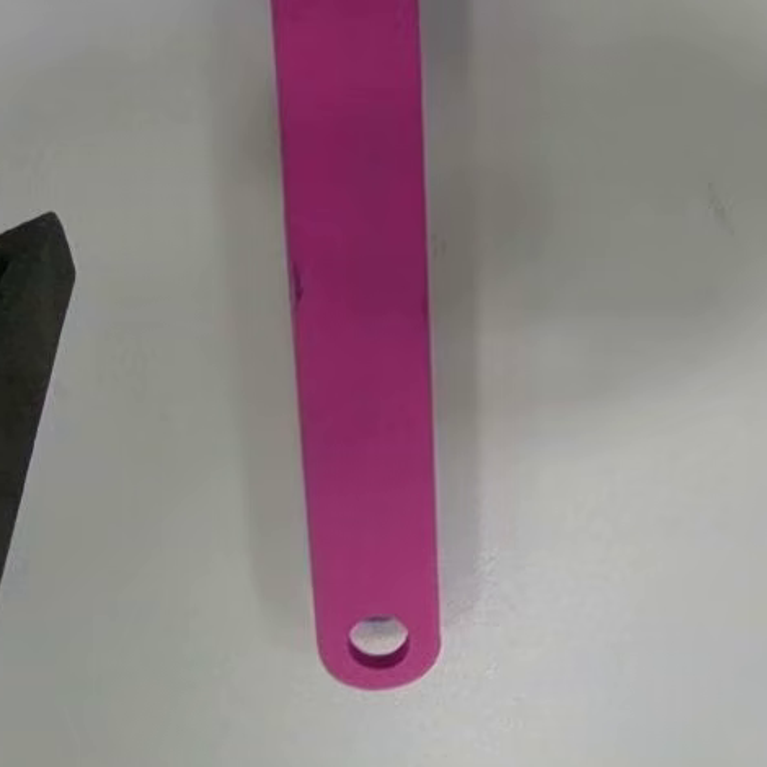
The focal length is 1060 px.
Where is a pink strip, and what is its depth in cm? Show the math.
Position in the image: (351, 252)
Endpoints: (286, 253), (428, 246)
Apparent size = √((428 − 286)² + (253 − 246)²) = 142 px
Actual size ≈ 2.0 cm
Distance from the camera = focal length × actual size / apparent size = 1060 × 2.0 / 142 = 14.9 cm
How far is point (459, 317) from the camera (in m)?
0.164
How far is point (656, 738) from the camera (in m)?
0.187
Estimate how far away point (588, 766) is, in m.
0.188
